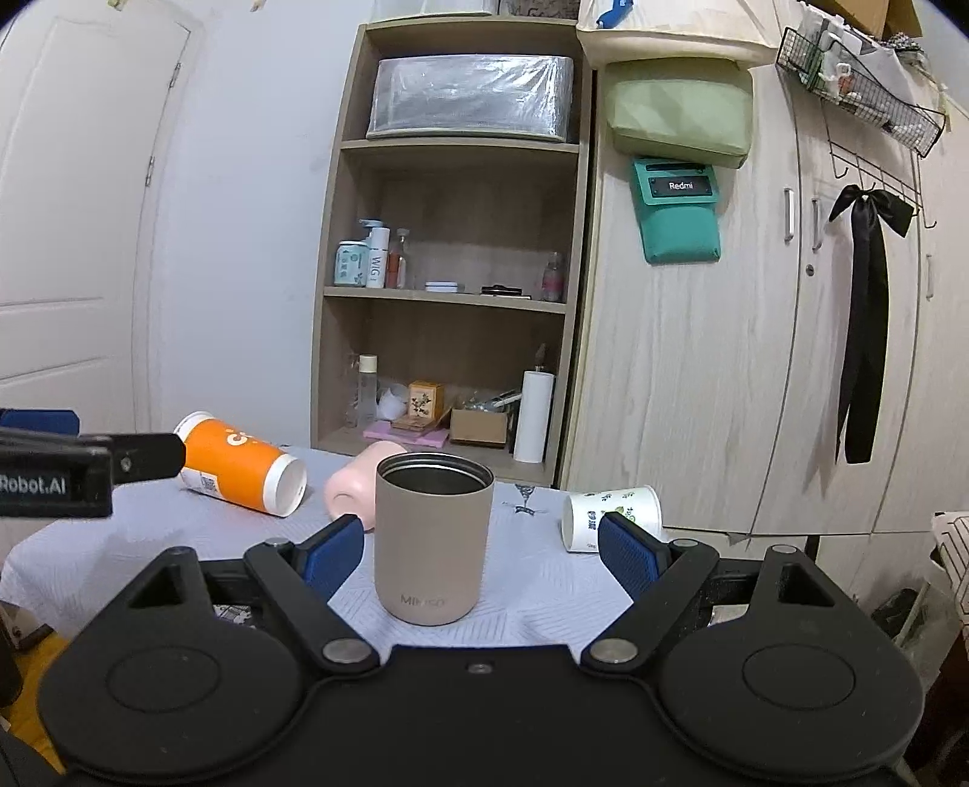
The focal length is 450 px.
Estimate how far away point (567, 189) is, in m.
0.93
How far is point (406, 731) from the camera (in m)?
0.04
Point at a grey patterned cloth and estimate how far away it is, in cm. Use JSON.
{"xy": [543, 594], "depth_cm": 33.2}
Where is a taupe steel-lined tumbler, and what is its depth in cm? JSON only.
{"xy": [432, 498], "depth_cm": 25.2}
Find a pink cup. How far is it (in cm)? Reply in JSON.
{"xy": [351, 487], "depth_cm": 37.5}
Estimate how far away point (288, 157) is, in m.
1.08
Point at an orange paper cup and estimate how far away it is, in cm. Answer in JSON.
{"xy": [230, 465], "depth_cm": 37.4}
